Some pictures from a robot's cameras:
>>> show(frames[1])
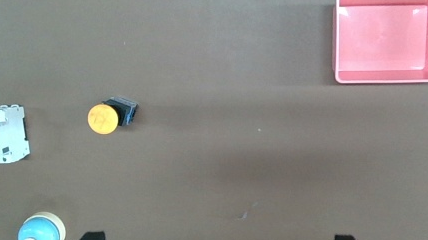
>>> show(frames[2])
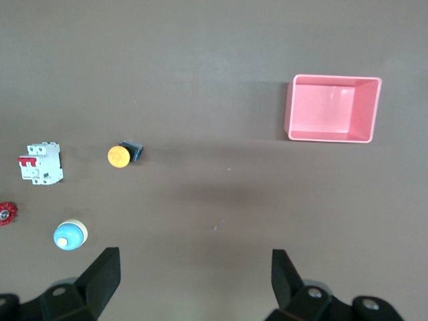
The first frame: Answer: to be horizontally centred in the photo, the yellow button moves right.
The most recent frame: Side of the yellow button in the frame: left.
